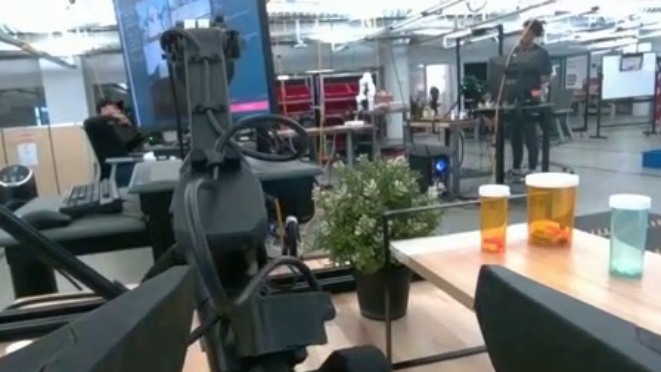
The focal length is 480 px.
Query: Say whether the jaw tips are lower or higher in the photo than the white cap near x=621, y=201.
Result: lower
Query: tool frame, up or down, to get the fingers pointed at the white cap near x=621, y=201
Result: down
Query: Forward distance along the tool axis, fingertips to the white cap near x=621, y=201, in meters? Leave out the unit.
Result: 0.247
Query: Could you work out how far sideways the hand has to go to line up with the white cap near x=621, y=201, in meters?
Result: 0.243 right
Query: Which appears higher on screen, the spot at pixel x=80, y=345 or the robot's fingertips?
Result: the robot's fingertips
